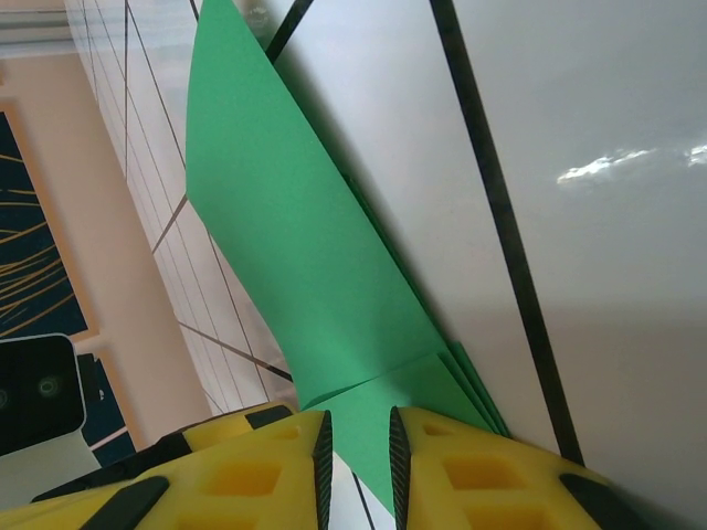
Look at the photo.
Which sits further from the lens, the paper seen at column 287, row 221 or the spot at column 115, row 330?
That would be the spot at column 115, row 330.
